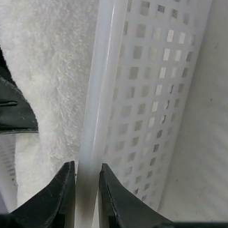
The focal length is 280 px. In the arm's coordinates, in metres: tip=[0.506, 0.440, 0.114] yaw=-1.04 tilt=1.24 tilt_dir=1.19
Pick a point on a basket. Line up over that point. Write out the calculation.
Basket: pixel (161, 103)
Where the gripper would land: (130, 164)
Error right in the image ≈ 0.001 m
Error up in the image ≈ 0.037 m
Image right, in the arm's axes = (cos(yaw), sin(yaw)) = (cos(-1.04), sin(-1.04)) = (0.506, -0.862)
Image up, in the arm's axes = (-sin(yaw), cos(yaw)) = (0.862, 0.506)
Move = error right * image right + error up * image up = 0.001 * (0.506, -0.862) + 0.037 * (0.862, 0.506) = (0.032, 0.018) m
New position = tip + move = (0.506, 0.440) + (0.032, 0.018) = (0.538, 0.458) m
Distance to move = sqrt(0.032^2 + 0.018^2) = 0.037 m
Lined up before moving (within 0.02 m)? 0.037 >= 0.02, so no
